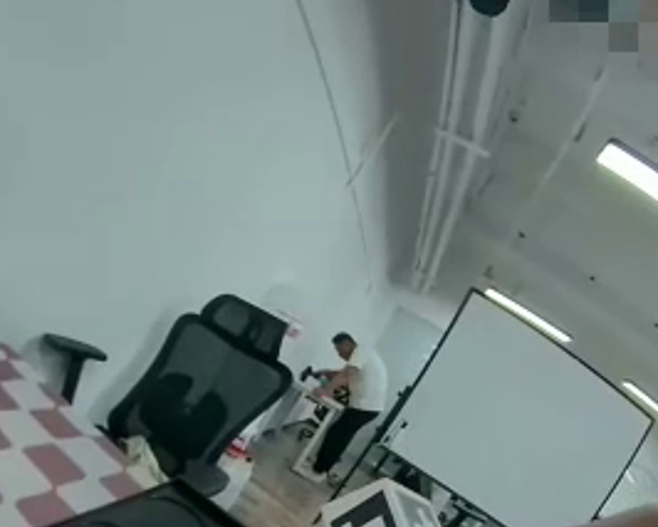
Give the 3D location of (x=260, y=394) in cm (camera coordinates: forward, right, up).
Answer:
(121.0, -22.6, -44.1)

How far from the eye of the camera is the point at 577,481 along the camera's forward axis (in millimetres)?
1537

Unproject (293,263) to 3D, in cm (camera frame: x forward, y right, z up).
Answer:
(227.8, -20.9, 0.4)

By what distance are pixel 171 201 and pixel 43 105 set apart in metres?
0.538

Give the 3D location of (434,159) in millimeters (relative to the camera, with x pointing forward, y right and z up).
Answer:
(2962, 780, 787)

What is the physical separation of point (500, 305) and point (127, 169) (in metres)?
1.695

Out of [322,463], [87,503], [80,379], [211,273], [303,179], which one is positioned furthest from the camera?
[322,463]

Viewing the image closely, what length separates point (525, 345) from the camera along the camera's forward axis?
5.815ft

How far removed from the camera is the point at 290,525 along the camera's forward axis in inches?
79.56

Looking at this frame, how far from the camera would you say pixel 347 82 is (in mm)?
1961

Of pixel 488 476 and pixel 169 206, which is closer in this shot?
pixel 169 206

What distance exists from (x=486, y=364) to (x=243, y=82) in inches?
61.58

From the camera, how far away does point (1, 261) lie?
693 mm

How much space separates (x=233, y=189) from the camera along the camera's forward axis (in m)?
1.488

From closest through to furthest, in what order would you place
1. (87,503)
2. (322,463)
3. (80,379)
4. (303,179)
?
(87,503)
(80,379)
(303,179)
(322,463)

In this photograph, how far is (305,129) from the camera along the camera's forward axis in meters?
1.798

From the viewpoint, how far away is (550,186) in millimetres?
3780

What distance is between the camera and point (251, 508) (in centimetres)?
194.6

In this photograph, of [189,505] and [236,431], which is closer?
[189,505]

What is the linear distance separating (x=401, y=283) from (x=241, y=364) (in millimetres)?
3860

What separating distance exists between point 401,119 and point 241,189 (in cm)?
177.4

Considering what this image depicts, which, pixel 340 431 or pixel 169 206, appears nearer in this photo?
pixel 169 206

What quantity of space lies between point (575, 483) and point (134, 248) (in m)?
2.190
